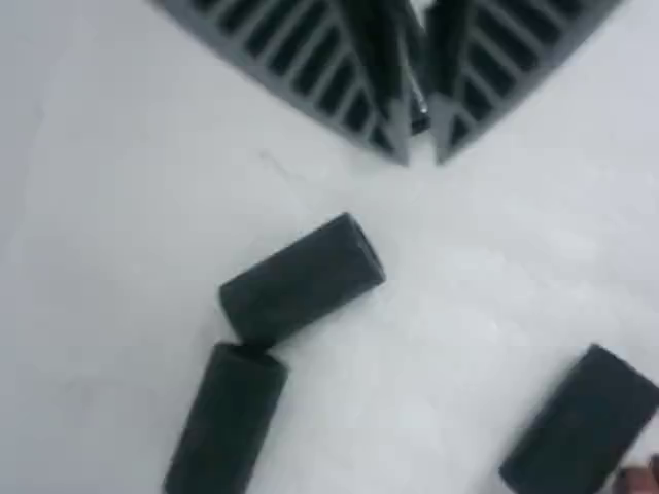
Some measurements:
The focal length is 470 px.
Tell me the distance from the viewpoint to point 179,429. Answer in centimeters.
Approximately 22.7 centimeters.
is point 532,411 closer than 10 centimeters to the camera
No.
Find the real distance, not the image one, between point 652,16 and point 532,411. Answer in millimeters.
Around 188 millimeters, point to point.
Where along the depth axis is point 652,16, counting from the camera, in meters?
Close to 0.209 meters.
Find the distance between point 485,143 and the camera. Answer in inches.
Around 8.5 inches.
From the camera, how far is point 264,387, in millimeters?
That's 197 millimeters.
